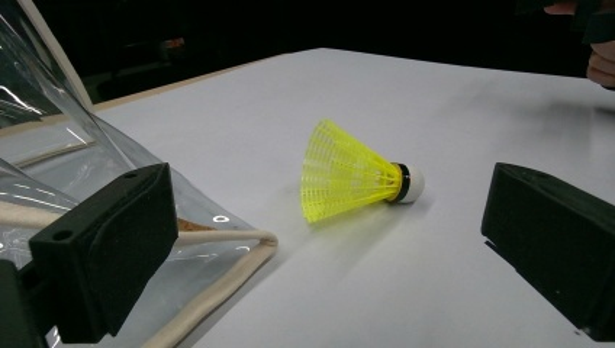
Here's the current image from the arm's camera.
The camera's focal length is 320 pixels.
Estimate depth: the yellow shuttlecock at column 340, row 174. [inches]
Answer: Around 7.9 inches
